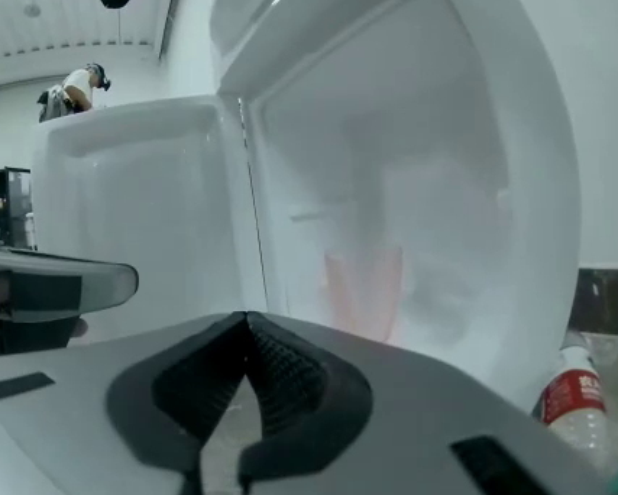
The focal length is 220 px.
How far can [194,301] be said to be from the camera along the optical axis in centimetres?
28.4

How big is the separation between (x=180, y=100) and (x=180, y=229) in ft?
0.566

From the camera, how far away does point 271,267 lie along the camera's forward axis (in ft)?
0.921

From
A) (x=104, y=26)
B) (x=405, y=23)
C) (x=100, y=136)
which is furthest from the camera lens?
(x=104, y=26)

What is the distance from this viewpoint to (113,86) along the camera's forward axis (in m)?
1.611

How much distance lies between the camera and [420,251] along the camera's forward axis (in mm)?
304

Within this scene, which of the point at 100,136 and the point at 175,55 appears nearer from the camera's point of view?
the point at 100,136

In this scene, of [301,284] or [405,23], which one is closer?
[405,23]

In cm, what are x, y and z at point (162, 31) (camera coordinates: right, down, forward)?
(-170.0, -269.0, 148.6)

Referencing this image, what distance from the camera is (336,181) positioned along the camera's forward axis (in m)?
0.316

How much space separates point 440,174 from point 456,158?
0.091 ft

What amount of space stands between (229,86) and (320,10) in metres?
0.143

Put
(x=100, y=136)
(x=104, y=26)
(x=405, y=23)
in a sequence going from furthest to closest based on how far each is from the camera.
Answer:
1. (x=104, y=26)
2. (x=100, y=136)
3. (x=405, y=23)

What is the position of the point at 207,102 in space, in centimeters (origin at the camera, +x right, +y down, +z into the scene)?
(-12.2, -18.2, 21.4)

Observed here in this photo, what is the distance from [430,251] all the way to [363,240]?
0.099 metres

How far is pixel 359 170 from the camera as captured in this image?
1.078 ft

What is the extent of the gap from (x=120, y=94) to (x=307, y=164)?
10.859 ft

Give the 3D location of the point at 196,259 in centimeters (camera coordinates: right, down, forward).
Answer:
(-15.2, 2.1, 27.5)

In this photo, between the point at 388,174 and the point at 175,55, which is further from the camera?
the point at 175,55

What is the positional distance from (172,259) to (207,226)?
6.9cm

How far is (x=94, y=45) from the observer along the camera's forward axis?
4.089 ft

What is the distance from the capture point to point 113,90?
5.331 feet

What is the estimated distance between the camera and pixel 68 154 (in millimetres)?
160
